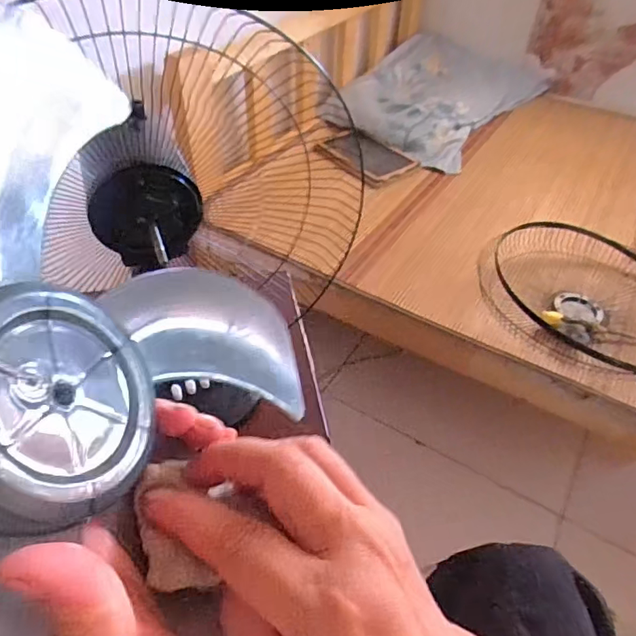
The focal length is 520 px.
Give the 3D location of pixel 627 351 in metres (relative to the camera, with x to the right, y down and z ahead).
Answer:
(0.538, 0.058, 0.895)

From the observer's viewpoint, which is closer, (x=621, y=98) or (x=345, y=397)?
(x=345, y=397)

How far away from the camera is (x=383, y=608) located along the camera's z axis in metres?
0.176

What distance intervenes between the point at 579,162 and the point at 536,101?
1.062 ft

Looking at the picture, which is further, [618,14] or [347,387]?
[618,14]

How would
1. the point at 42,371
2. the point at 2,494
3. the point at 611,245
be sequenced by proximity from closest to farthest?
the point at 2,494 → the point at 42,371 → the point at 611,245

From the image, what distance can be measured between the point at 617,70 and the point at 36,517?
1.825m

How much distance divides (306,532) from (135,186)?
39.1cm

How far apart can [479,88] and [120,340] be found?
1709 mm

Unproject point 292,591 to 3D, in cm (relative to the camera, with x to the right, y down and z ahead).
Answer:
(-0.9, 9.0, 17.1)

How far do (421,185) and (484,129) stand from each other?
40.1 centimetres

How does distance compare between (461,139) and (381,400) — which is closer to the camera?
(381,400)

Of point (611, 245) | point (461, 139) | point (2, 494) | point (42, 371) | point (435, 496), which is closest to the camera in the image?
point (2, 494)

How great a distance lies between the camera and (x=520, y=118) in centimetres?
154.0

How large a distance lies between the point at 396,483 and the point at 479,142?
0.951m

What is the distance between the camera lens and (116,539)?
0.194 meters

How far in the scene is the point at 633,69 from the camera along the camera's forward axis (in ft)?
4.863

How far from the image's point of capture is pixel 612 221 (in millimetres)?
1170

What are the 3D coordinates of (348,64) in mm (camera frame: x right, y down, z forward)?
(85, -708, 1440)

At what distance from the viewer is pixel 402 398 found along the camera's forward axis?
1253 millimetres

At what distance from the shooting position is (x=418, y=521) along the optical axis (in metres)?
1.240

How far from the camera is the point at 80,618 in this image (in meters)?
0.146

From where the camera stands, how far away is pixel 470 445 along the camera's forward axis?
3.931ft
